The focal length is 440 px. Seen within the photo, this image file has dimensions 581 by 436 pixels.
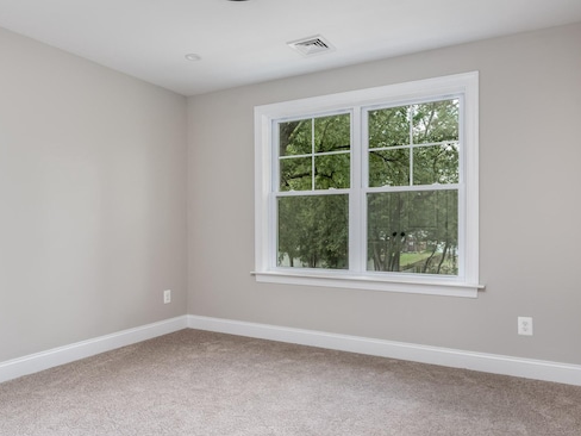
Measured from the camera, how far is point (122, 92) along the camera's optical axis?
390 cm

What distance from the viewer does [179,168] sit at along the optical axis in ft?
14.7

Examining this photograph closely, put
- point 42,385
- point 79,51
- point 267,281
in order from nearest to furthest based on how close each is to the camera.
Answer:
point 42,385
point 79,51
point 267,281

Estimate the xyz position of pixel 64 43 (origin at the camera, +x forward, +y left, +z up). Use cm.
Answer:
(328, 169, 131)

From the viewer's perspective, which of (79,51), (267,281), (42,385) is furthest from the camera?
(267,281)

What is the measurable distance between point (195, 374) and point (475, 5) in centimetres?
307

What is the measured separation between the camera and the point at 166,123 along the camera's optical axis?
4355 mm

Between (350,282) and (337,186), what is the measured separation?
0.86 m

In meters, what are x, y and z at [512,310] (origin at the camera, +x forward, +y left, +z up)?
(3.10, -1.58, -0.66)

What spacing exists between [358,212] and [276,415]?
188cm

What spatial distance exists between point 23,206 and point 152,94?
1668mm

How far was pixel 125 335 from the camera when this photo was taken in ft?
12.7

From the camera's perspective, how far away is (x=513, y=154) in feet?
10.2

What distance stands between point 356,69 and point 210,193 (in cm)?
187

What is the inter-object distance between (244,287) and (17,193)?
207 centimetres

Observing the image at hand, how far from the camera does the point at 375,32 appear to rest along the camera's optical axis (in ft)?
10.2

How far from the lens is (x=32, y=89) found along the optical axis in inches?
126

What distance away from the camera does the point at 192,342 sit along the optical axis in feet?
13.0

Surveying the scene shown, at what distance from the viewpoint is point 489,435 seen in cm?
220

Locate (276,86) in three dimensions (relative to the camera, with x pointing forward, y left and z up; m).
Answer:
(4.10, 0.13, 1.23)

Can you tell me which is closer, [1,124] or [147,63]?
[1,124]

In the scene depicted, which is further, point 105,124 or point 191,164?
point 191,164
